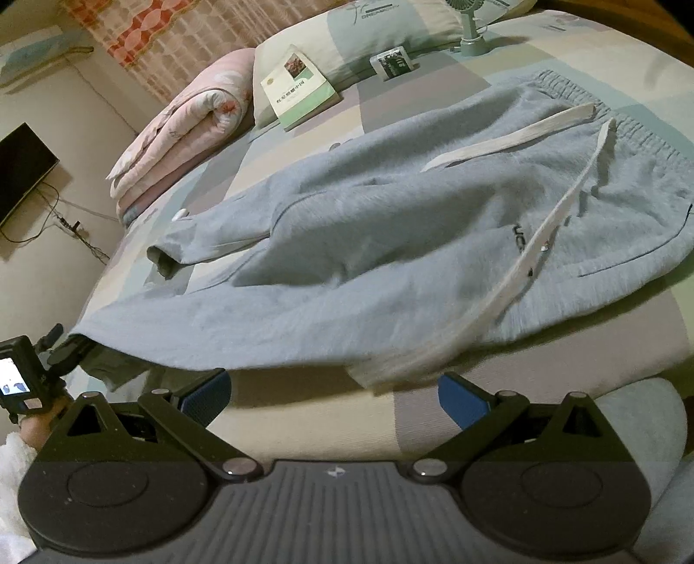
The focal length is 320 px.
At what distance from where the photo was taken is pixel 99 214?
5.401 ft

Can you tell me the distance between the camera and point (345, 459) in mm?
219

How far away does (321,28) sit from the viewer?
65.6 centimetres

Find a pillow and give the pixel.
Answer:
(390, 21)

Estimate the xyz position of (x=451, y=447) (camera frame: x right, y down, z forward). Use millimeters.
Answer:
(25, 33, 63)

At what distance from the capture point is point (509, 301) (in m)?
0.207

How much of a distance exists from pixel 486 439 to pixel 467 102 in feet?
1.256

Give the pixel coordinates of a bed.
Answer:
(629, 65)

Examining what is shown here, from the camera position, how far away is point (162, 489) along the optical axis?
4.4 centimetres

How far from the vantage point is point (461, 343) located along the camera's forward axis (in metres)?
0.211

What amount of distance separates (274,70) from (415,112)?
55.0cm

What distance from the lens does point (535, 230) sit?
0.710ft

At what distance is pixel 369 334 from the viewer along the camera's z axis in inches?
9.21

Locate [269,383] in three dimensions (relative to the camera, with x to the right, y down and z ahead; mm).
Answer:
(-65, 82, 294)

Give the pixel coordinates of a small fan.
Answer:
(469,26)

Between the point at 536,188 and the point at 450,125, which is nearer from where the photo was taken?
the point at 536,188

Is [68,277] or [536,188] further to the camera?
[68,277]

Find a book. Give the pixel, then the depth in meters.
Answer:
(299, 90), 0.702 meters

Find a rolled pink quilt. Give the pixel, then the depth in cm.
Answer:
[181,129], 93.2 cm

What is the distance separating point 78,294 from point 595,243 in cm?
207.8

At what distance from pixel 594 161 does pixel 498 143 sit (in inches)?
4.08

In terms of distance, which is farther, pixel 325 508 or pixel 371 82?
pixel 371 82
